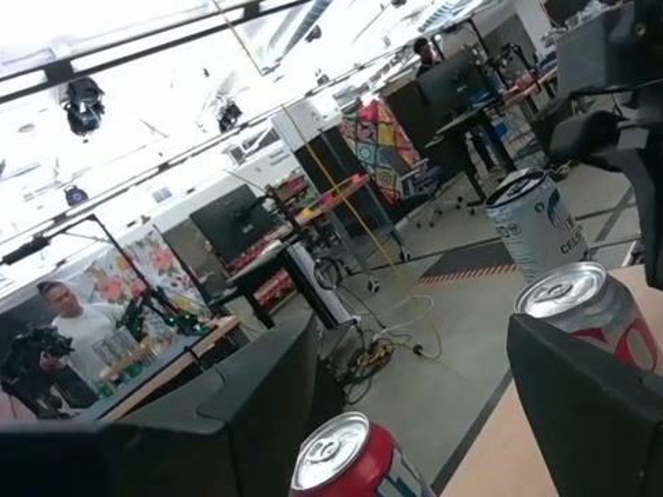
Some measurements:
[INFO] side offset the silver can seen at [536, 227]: right: 115mm
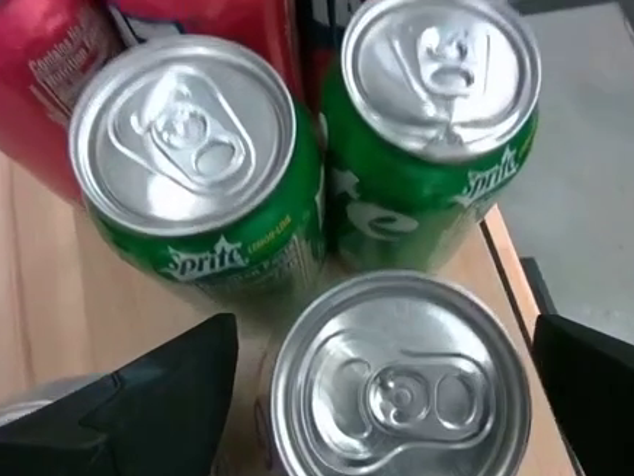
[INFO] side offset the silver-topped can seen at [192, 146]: left: 49mm
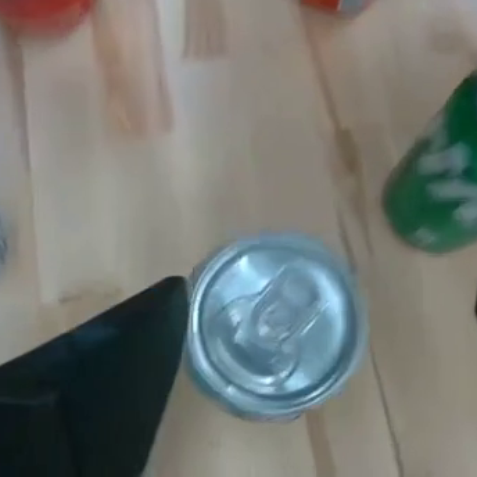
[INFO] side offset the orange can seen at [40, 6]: left: 165mm
